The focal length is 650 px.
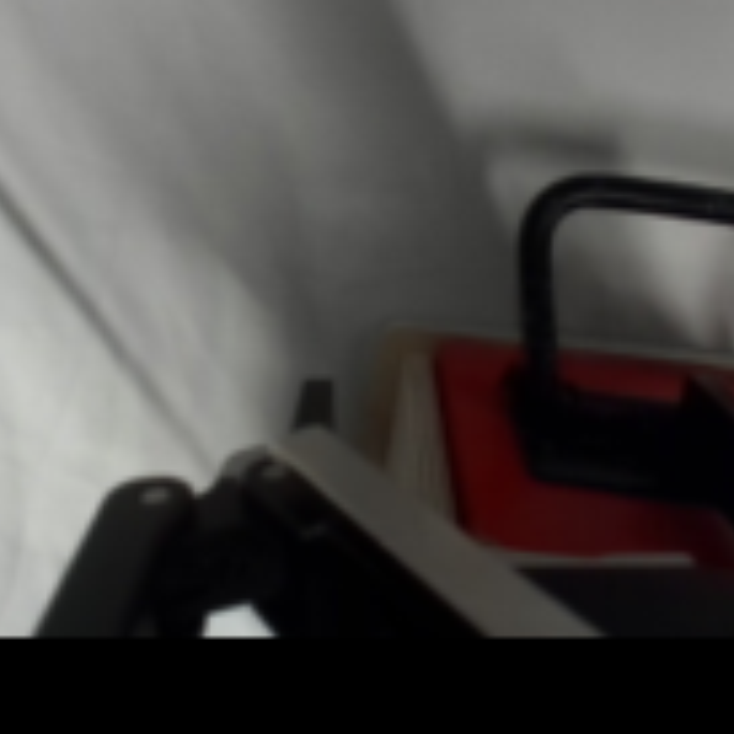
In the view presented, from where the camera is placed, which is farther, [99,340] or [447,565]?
[99,340]

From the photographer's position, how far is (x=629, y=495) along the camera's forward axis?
150 mm

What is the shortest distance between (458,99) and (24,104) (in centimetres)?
12.2

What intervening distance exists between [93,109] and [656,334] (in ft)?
0.611

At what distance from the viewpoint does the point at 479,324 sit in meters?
0.210

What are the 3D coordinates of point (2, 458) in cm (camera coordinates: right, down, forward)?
(-12.8, 3.2, 23.4)

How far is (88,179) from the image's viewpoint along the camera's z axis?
0.616 ft

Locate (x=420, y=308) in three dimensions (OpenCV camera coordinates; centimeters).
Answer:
(1.7, -1.9, 20.7)

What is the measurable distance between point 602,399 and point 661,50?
0.324ft

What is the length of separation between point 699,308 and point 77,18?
8.01 inches

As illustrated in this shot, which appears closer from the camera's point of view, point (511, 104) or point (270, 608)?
point (270, 608)

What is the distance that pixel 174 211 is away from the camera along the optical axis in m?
0.192

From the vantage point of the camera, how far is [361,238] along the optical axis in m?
0.197

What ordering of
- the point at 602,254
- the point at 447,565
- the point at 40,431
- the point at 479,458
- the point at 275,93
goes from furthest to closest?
the point at 40,431
the point at 602,254
the point at 275,93
the point at 479,458
the point at 447,565

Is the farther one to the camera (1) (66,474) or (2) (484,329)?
(1) (66,474)

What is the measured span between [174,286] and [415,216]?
0.258ft

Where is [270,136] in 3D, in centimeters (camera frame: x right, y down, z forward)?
(-2.8, -6.7, 18.2)

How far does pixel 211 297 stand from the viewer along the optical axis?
8.09 inches

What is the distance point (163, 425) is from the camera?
22.8 cm

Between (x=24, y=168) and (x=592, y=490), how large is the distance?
178 millimetres

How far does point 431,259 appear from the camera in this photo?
200mm

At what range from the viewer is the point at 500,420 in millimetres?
164

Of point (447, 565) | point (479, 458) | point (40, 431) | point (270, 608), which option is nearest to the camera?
point (447, 565)
